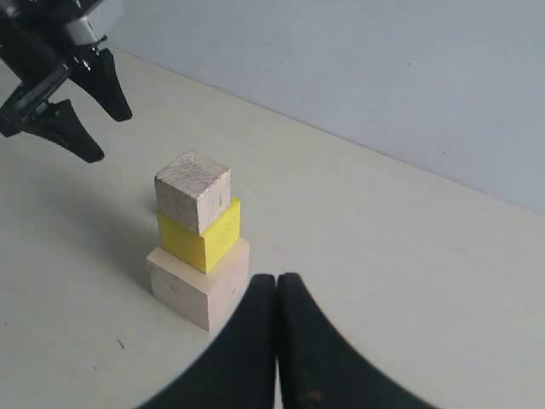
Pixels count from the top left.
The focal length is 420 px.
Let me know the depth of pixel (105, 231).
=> About 57.7 centimetres.
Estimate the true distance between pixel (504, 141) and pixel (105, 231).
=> ~57.7 centimetres
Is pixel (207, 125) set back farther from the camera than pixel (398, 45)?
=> yes
